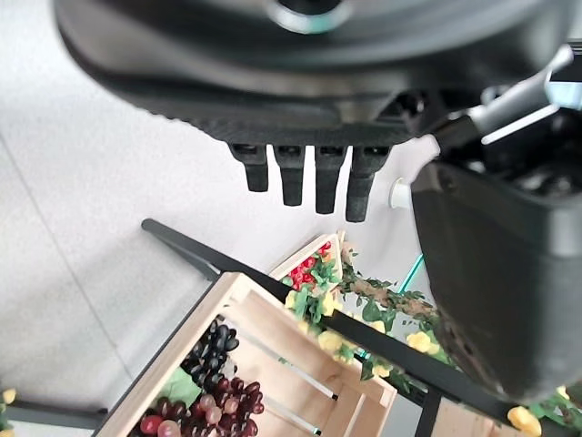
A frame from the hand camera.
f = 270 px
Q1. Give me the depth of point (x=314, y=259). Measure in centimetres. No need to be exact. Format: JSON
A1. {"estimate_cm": 127}

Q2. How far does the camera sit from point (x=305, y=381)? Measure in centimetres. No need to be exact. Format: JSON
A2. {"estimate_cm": 53}

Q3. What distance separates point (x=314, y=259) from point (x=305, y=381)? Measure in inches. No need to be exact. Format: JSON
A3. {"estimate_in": 30}

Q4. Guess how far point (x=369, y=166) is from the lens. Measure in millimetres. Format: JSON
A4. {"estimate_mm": 132}

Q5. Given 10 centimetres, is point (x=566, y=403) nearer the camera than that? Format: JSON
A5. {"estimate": false}

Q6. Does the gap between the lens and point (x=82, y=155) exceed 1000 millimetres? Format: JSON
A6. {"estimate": false}

